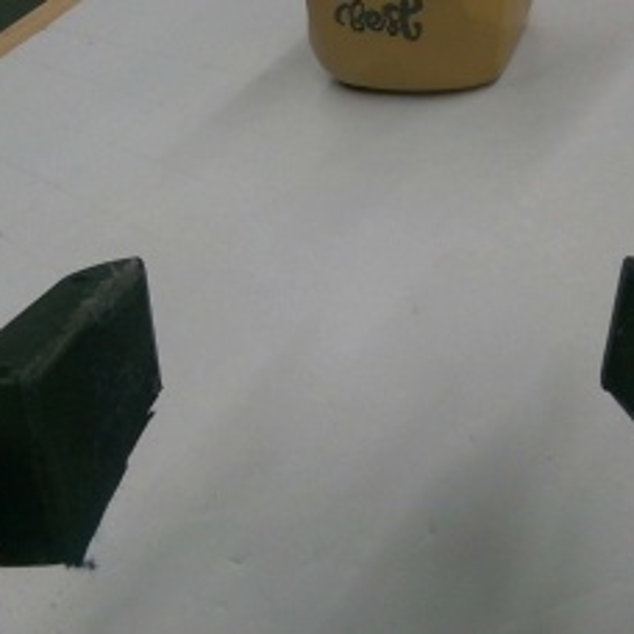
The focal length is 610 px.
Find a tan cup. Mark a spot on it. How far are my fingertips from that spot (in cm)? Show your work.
Where the fingertips would meet: pixel (377, 308), depth ≈ 10.8 cm
Tan cup: pixel (393, 45), depth ≈ 20.8 cm
Ahead = object depth - fingertip depth = 20.8 - 10.8 = 10.0 cm
Right of the fingertips ≈ 1.0 cm
Down from the fingertips ≈ -9.5 cm
Total distance = √(ahead² + right² + down²) = √(10.0² + 1.0² + (-9.5)²) = 13.8 cm
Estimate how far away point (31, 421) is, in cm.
6.9
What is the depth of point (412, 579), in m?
0.127
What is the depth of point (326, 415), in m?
0.155
